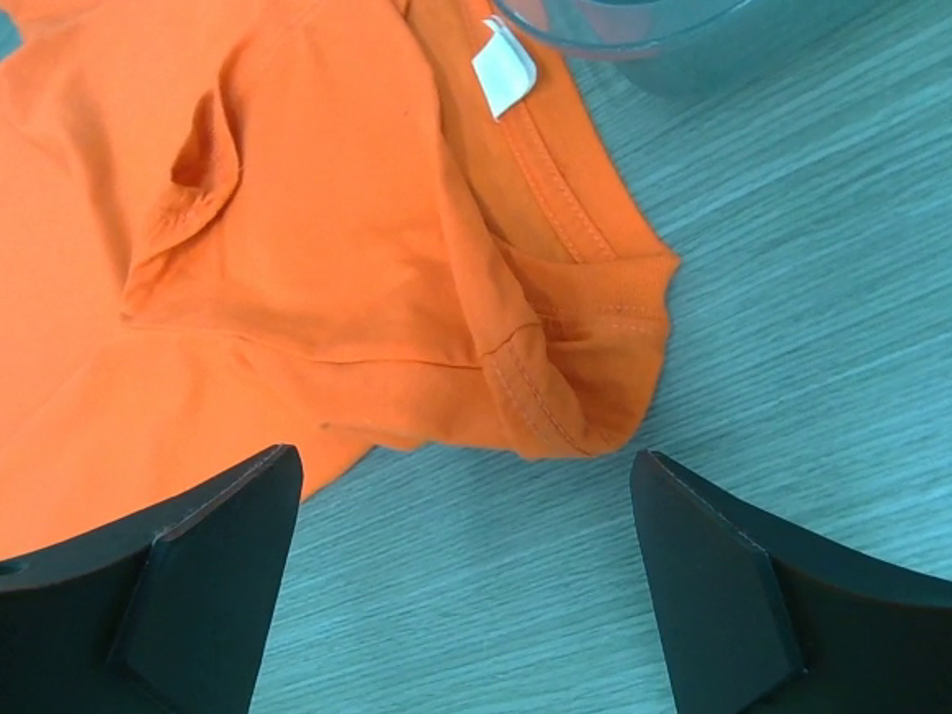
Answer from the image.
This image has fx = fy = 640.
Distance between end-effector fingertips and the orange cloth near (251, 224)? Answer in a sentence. The separation between the fingertips and the orange cloth near (251, 224) measures 17.4 centimetres.
